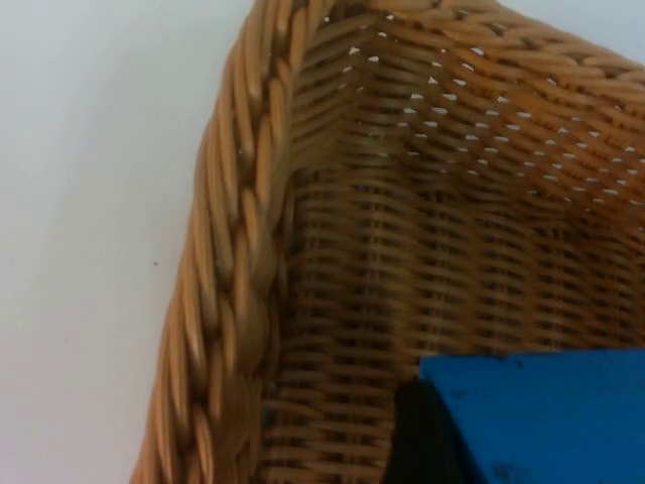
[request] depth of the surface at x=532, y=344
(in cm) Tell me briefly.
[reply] Relative to the camera, the surface at x=532, y=344 sits at a depth of 21.0 cm.
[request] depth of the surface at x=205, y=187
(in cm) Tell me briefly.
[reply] Relative to the camera, the surface at x=205, y=187 sits at a depth of 12.5 cm.
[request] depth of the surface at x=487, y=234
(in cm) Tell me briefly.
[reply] Relative to the camera, the surface at x=487, y=234 sits at a depth of 21.3 cm.
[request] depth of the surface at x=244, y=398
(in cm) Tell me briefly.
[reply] Relative to the camera, the surface at x=244, y=398 sits at a depth of 14.6 cm.
